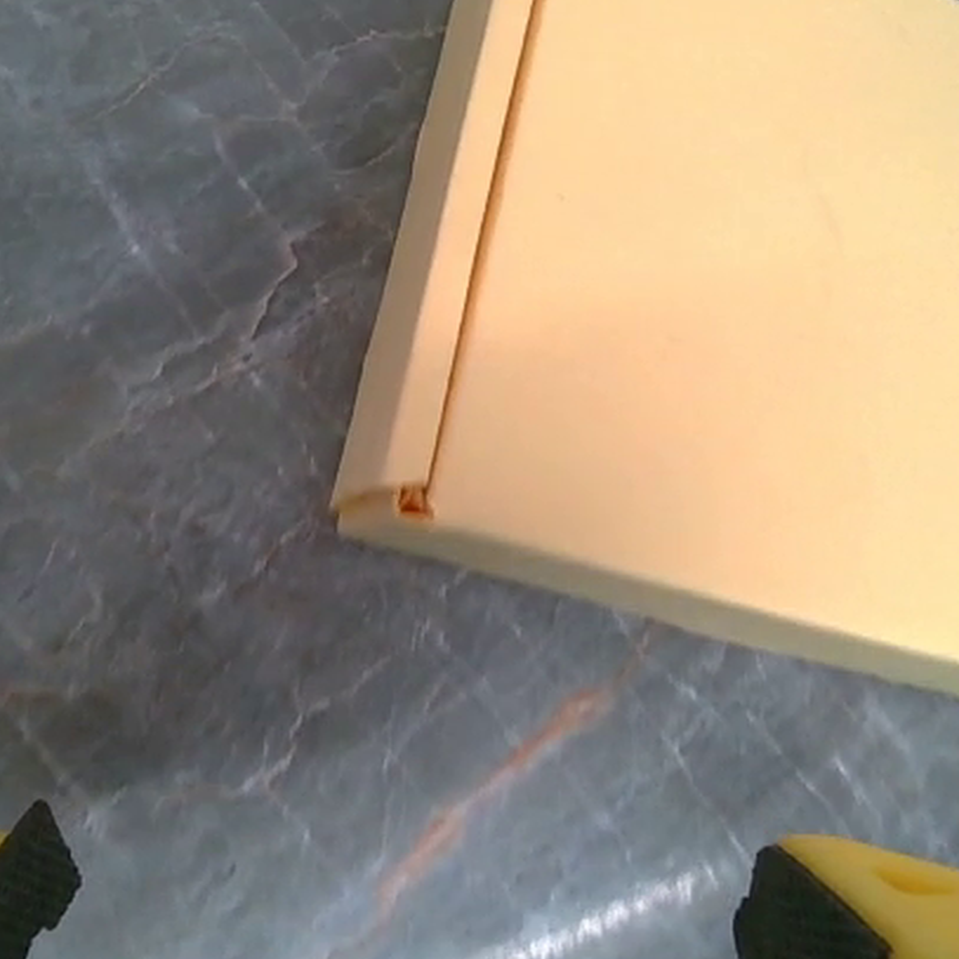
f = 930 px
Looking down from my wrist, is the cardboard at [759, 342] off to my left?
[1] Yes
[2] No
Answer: 2
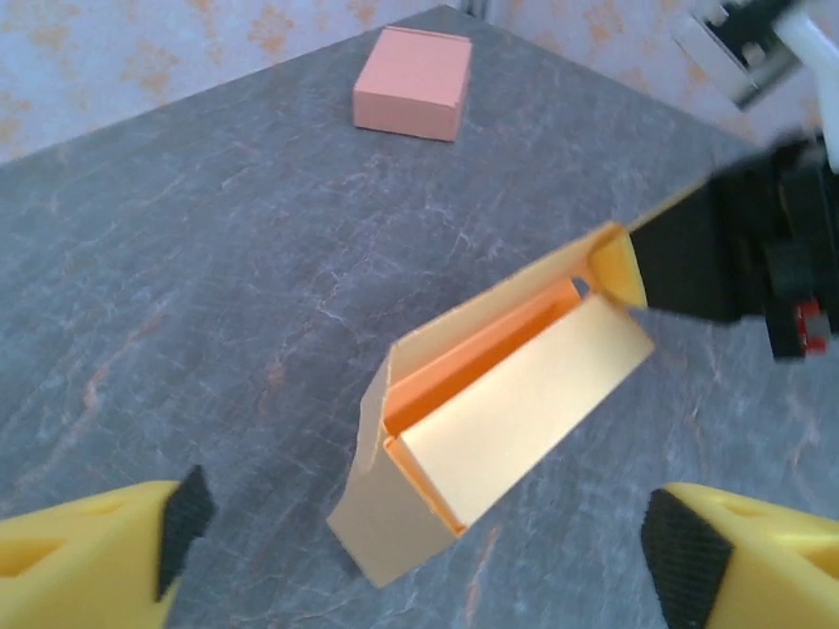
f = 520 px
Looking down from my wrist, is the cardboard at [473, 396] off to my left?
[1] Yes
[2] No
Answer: 2
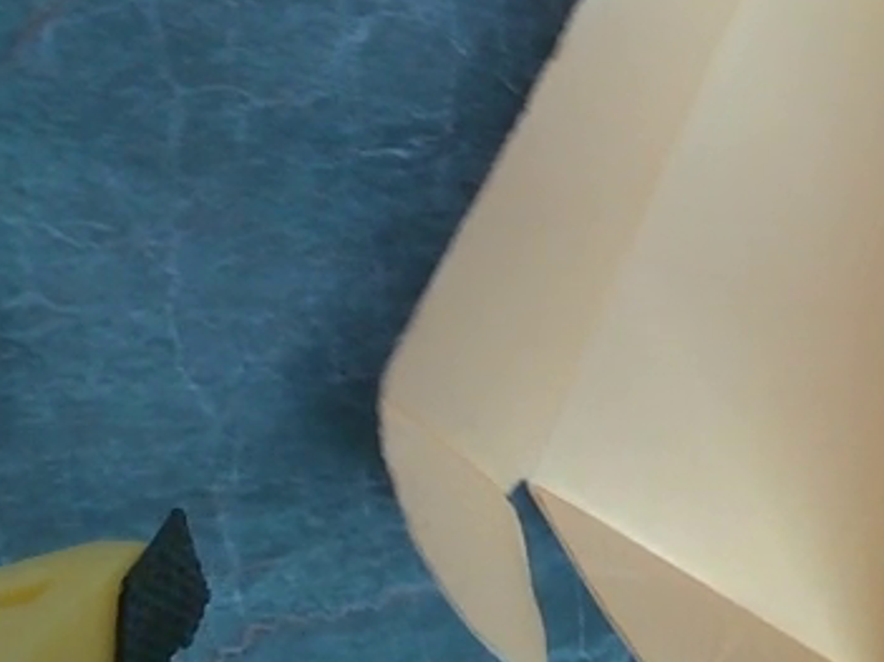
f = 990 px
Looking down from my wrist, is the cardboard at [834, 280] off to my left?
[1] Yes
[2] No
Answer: 2
